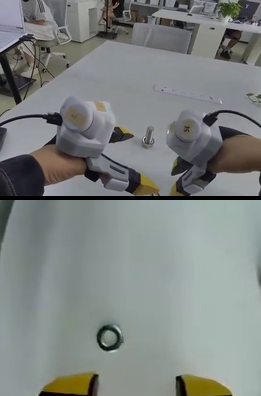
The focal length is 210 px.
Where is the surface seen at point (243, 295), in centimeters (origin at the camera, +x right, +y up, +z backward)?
(9.0, 0.1, -15.2)

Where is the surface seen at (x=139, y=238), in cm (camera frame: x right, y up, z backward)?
(0.7, 4.8, -16.6)

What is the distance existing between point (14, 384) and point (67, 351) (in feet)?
0.19

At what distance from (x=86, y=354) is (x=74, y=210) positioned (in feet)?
0.41

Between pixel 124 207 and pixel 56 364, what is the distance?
14.1cm

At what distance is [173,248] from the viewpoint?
0.16 metres

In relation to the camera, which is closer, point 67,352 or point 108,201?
point 67,352

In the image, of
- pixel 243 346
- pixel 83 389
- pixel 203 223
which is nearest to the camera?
pixel 83 389

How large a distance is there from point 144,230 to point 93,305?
0.07 metres

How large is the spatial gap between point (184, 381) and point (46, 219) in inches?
6.76

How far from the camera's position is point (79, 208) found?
0.17 metres

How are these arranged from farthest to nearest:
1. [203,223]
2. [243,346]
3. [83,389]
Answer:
[203,223] > [243,346] > [83,389]

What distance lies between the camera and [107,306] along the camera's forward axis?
0.16m

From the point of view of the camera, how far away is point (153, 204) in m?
0.17

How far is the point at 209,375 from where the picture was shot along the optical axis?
142mm

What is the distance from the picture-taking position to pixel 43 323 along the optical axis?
0.15 m

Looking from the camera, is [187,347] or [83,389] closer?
[83,389]

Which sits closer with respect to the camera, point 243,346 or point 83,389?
point 83,389

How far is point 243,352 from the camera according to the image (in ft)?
0.47

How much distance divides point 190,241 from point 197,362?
0.311ft

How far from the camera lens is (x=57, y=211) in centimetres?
17.6

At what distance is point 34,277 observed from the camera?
163 millimetres

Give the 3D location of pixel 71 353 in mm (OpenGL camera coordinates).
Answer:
(-43, -41, -149)
